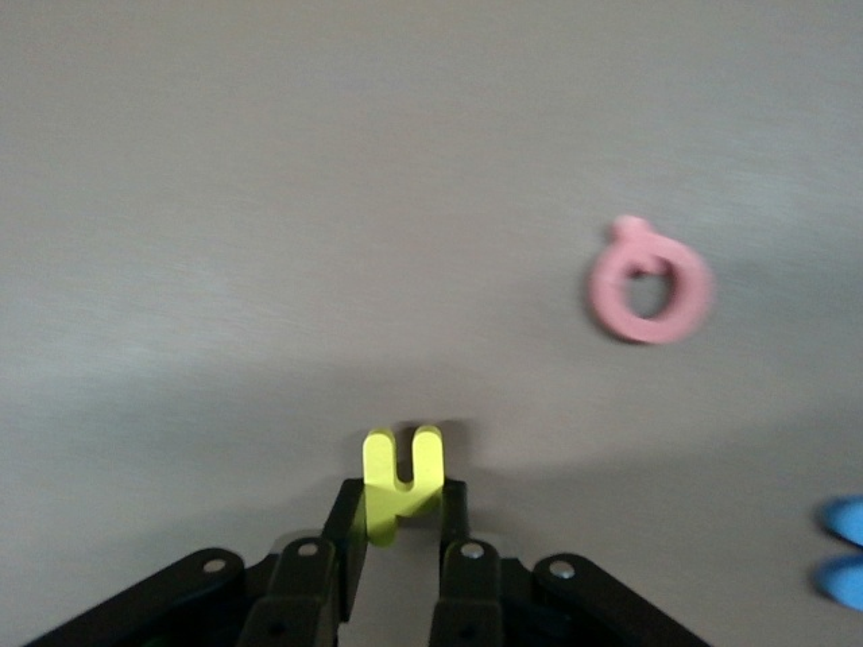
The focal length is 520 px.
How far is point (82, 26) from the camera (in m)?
0.175
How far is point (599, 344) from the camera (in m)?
0.164
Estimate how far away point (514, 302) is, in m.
0.166
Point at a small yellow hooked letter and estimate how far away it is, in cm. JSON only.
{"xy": [391, 498], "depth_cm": 14.8}
